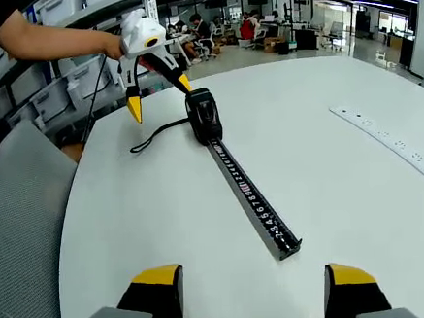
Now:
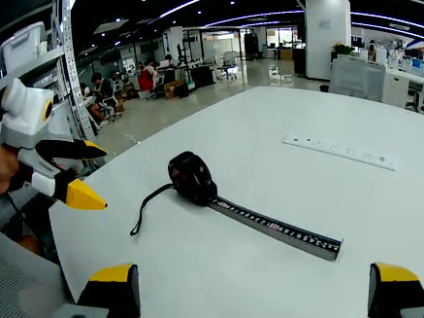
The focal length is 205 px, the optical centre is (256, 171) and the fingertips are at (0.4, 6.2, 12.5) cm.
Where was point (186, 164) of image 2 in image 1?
[194, 98]
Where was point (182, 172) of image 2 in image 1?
[190, 106]
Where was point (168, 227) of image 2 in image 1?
[166, 155]
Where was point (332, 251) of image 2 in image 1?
[281, 249]
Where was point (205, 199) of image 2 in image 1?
[206, 138]
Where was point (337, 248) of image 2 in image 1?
[291, 248]
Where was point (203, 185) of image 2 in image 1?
[205, 123]
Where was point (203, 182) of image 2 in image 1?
[205, 119]
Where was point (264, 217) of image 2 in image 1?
[243, 173]
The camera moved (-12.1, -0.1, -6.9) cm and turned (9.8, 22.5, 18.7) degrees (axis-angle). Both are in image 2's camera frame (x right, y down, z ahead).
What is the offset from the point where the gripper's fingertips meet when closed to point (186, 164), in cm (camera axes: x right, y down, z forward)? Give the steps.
In image 1: (194, 98)
Lens distortion: small
With the camera's turn undone = (194, 98) rotated by (-9.8, -22.5, -18.7) degrees = (74, 165)
Parallax in x = 74 - 186 = -112 px
Pixels from centre = 74 - 256 = -182 px
Depth = (focal length · move right - pixels from centre · move ahead) / parallax = (205 · (-12.1) - (-182) · (-6.9)) / (-112) = (-2480.5 - 1255.8) / (-112) = -3736.3 / (-112) = 33.4 cm
Right of the camera ≈ -11.8 cm
Down from the camera ≈ -1.1 cm
From the fingertips = (right, down, depth) - fingertips = (-11.8, -1.1, 33.4) - (0.4, 6.2, 12.5) = (-12.2, -7.3, 20.9) cm
Between the fingers? no
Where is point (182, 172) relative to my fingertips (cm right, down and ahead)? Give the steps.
In image 1: (190, 106)
Lens distortion: small
With the camera's turn undone = (190, 106) rotated by (-9.8, -22.5, -18.7) degrees = (70, 176)
Parallax in x = 70 - 182 = -112 px
Pixels from centre = 70 - 256 = -186 px
Depth = (focal length · move right - pixels from centre · move ahead) / parallax = (205 · (-12.1) - (-186) · (-6.9)) / (-112) = (-2480.5 - 1283.4) / (-112) = -3763.9 / (-112) = 33.6 cm
Right of the camera ≈ -12.6 cm
Down from the camera ≈ 0.2 cm
From the fingertips = (right, down, depth) - fingertips = (-12.6, 0.2, 33.6) - (0.4, 6.2, 12.5) = (-13.0, -6.0, 21.1) cm
Between the fingers? no
